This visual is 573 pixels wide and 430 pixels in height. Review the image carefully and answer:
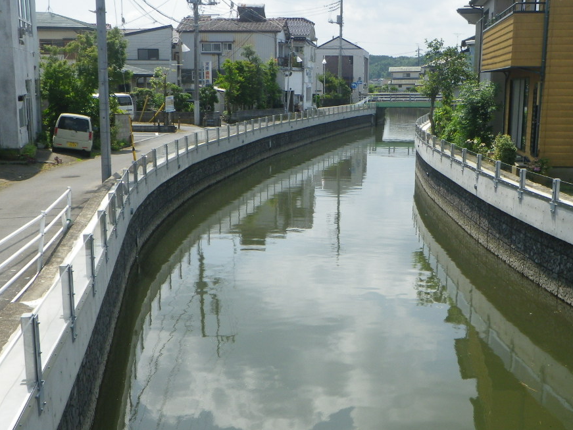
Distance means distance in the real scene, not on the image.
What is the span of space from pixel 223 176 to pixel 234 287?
17.4m

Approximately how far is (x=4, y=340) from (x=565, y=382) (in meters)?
8.11

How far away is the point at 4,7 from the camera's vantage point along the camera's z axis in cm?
2629

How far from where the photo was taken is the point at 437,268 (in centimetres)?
1890

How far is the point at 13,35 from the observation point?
26597mm

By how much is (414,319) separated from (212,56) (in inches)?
2359

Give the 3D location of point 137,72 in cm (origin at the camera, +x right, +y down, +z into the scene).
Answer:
(-1104, -1060, 5883)

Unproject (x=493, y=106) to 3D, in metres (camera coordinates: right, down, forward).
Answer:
(7.02, -3.68, 26.30)

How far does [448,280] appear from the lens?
17.7 meters

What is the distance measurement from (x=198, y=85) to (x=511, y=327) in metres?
33.4

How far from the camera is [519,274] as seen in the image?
17.1m

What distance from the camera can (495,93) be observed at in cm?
2641

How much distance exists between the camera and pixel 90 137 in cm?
2938

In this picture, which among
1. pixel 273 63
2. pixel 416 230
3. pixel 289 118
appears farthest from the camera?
pixel 273 63

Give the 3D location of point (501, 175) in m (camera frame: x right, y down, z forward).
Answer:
(5.06, -0.93, 18.18)

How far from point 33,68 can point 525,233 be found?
2190 centimetres

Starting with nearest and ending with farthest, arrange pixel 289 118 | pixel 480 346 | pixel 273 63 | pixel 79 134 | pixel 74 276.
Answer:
pixel 74 276 → pixel 480 346 → pixel 79 134 → pixel 289 118 → pixel 273 63

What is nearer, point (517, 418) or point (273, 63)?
point (517, 418)

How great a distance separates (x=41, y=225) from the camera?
1114cm

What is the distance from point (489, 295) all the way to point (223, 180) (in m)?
18.9

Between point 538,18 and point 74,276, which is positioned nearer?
point 74,276

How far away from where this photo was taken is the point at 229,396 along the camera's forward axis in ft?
35.7

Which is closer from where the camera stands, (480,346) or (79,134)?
(480,346)
